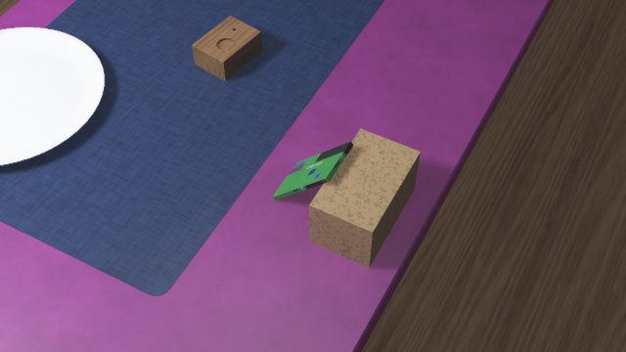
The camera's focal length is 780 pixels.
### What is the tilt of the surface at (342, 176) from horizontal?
About 0 degrees

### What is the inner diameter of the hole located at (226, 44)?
About 21 mm

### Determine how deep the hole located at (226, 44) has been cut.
About 3 mm

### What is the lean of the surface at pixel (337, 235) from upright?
About 0 degrees

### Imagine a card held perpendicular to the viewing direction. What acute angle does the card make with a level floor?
About 39 degrees

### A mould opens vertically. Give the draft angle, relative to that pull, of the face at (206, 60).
About 1 degree

